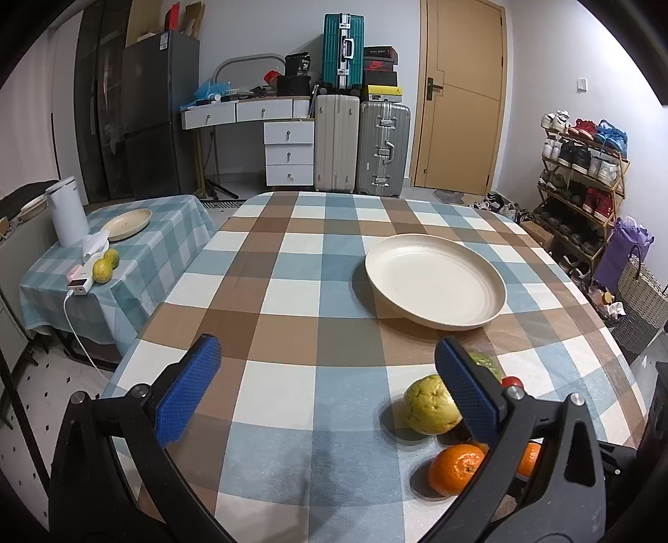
d(the low side table at pixel (138, 267), the guava at pixel (429, 405)) (metres): 0.642
depth to the spot at pixel (486, 142) (metres): 1.983
the low side table at pixel (138, 267) distance from viewpoint (metres): 0.501
the spot at pixel (339, 349) camera range (metres): 0.240
distance camera to the guava at pixel (429, 405) (metres): 0.146
the spot at pixel (215, 281) distance from the spot at pixel (339, 349) (metres): 0.187
the spot at pixel (215, 281) or the spot at pixel (439, 152) nearer camera: spot at pixel (215, 281)
closest between the spot at pixel (496, 283) and the spot at pixel (303, 408): spot at pixel (303, 408)
